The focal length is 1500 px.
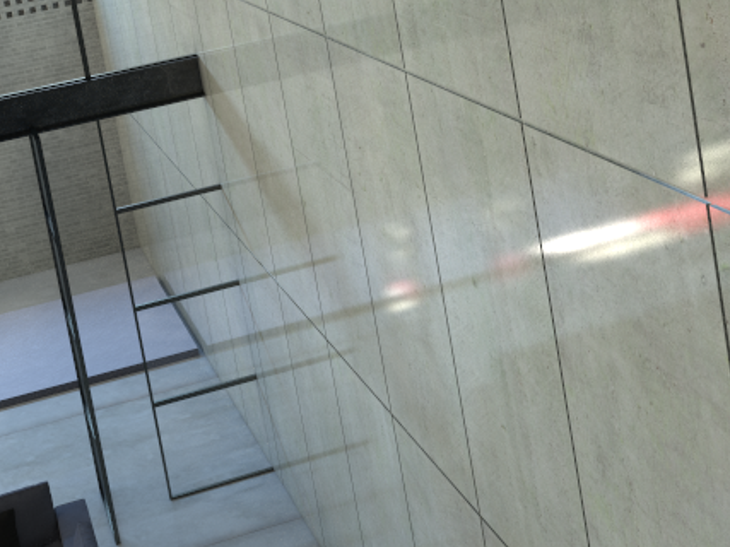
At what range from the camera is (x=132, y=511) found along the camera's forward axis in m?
13.8

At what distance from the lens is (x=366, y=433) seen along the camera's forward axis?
32.7ft

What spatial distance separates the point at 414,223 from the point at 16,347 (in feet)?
36.9

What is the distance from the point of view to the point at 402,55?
715 cm

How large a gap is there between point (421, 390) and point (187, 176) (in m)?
5.32

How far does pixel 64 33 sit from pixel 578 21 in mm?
8183

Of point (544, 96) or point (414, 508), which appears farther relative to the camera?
point (414, 508)

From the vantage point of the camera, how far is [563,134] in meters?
5.50

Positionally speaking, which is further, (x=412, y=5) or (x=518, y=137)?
(x=412, y=5)

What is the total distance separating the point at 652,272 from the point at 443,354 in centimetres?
276

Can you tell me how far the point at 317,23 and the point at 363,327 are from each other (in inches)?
75.4

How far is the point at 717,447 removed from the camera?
5011 mm

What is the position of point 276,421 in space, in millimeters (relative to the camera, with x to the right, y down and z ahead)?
(-766, 1230, 13336)

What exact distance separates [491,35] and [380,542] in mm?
5195

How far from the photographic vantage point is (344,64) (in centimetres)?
820

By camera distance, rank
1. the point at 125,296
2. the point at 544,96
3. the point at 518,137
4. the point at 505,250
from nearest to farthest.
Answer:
1. the point at 544,96
2. the point at 518,137
3. the point at 505,250
4. the point at 125,296

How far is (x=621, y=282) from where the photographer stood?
5376mm

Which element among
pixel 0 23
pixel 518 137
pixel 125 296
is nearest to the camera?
pixel 518 137

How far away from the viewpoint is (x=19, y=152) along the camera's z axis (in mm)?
20509

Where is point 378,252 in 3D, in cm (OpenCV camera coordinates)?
(8, -12, 851)

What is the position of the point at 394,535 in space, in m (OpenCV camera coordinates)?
(0.17, 1.60, 9.93)

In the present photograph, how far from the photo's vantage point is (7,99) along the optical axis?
12.4 m

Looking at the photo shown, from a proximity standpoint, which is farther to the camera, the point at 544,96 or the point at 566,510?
the point at 566,510
